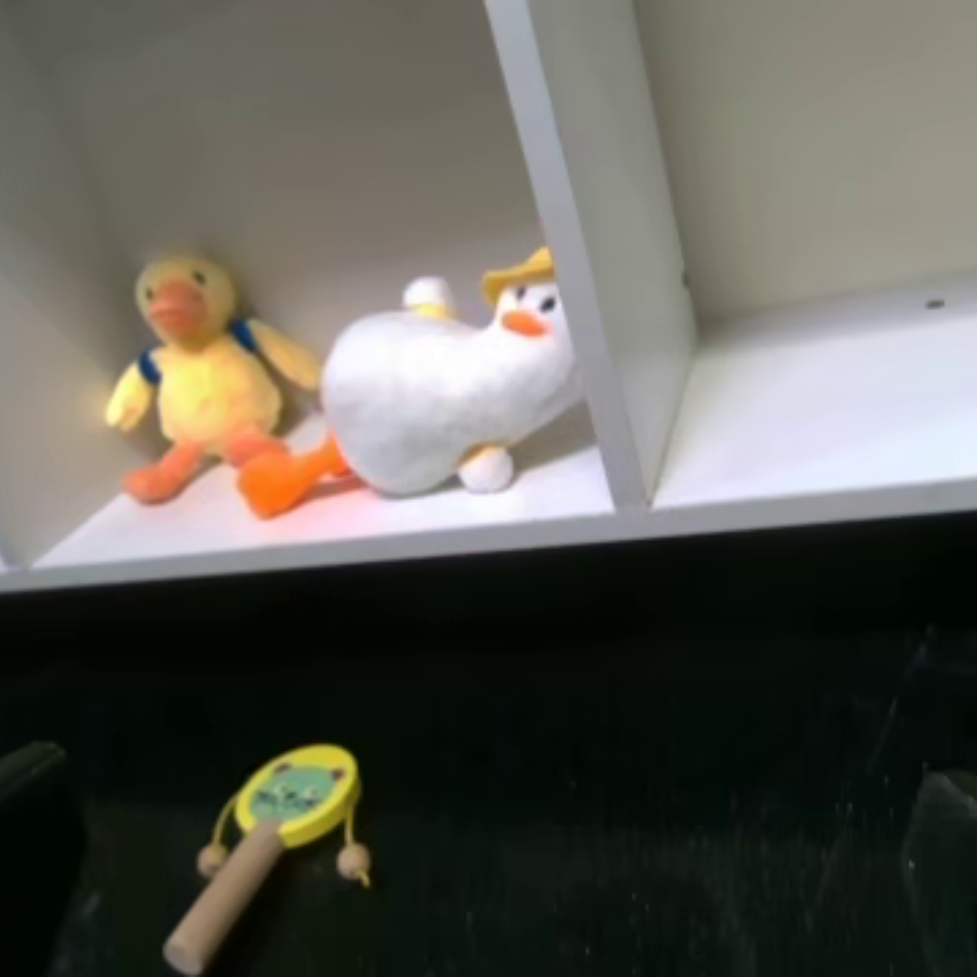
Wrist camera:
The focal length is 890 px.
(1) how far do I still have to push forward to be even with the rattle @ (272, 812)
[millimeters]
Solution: 165
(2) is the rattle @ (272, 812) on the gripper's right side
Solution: no
